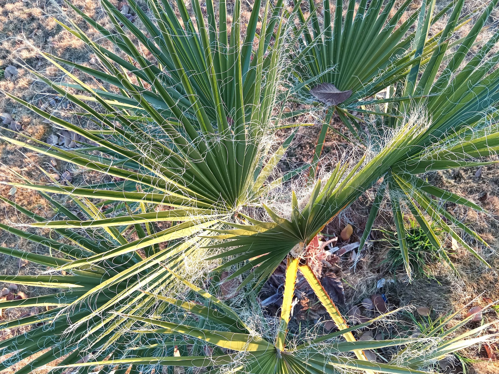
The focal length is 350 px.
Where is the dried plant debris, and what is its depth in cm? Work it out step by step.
Location: (330, 94)
Opposite edges: (310, 90), (349, 97)
Span in pixels = √((349 − 310)² + (97 − 90)²) = 40 px
Real span ≈ 9.5 cm
Depth = focal length × real span / span in pixels = 350 × 9.5 / 40 = 83.1 cm
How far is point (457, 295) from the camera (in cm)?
98.4
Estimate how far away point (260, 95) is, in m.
0.642
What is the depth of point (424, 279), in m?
1.008
